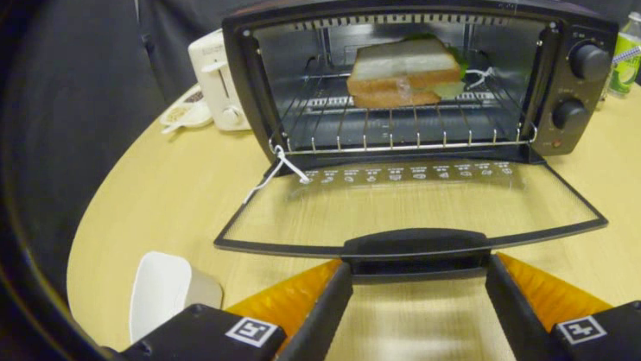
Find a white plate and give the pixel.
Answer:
[162,289]

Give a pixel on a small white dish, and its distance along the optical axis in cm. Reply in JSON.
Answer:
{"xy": [187, 114], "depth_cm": 45.1}

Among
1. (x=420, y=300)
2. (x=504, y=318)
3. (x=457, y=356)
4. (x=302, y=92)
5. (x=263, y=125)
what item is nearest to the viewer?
(x=504, y=318)

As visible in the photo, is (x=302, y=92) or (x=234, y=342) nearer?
(x=234, y=342)

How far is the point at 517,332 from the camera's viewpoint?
7.6cm

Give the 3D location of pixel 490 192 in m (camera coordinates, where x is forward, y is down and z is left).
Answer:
(0.224, 0.014, -0.152)

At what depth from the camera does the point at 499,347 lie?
0.127m

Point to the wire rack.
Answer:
(396, 124)

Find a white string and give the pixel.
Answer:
[301, 174]

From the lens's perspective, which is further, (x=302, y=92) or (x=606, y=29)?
(x=302, y=92)

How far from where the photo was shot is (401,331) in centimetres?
16.0

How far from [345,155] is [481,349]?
232 millimetres

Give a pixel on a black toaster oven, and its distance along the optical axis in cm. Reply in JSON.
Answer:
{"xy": [413, 72], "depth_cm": 21.6}

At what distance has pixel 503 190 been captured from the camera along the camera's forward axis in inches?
8.72

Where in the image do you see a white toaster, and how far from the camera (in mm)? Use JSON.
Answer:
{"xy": [217, 80], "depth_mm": 323}

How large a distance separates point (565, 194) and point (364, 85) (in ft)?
0.745

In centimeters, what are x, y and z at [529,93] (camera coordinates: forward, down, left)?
(18.1, -8.6, -17.2)

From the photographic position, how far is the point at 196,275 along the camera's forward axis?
0.188 metres

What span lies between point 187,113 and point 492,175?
0.480 meters

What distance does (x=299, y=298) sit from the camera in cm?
11.5

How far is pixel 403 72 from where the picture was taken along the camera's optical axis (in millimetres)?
219

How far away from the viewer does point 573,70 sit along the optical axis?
5.55 inches

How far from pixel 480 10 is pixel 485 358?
270mm
